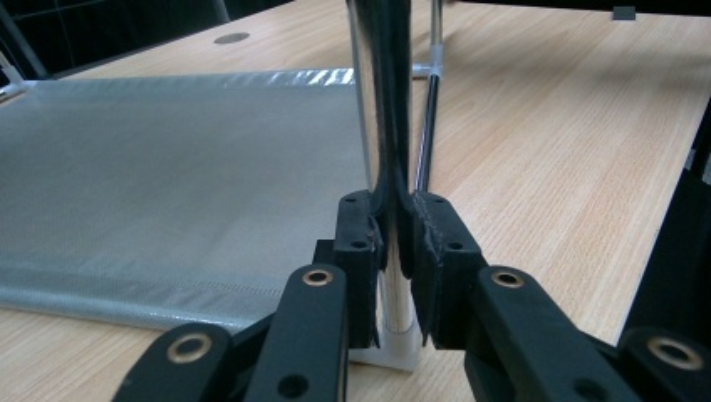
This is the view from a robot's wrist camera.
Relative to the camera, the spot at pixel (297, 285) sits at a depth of 2.7 inches.
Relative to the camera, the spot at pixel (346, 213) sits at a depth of 3.6 inches.
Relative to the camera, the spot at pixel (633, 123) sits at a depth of 9.4 inches.
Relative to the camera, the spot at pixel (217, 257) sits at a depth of 7.4 inches.
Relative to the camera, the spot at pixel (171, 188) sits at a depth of 9.5 inches.
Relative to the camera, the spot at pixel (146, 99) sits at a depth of 14.5 inches.
